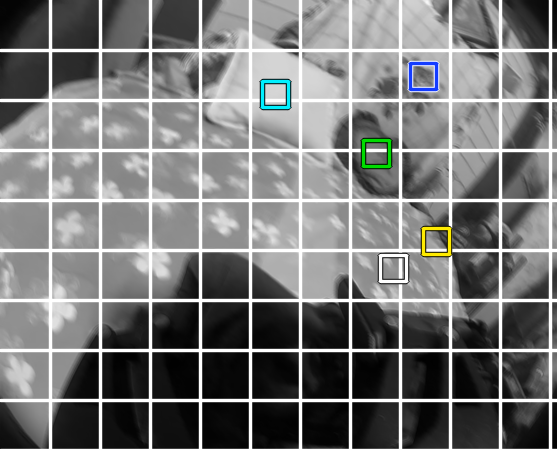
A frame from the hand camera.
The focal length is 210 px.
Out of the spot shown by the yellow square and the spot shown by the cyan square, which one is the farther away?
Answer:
The spot shown by the yellow square.
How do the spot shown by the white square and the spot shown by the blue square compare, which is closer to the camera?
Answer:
The spot shown by the white square.
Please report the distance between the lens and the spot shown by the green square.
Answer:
81.0cm.
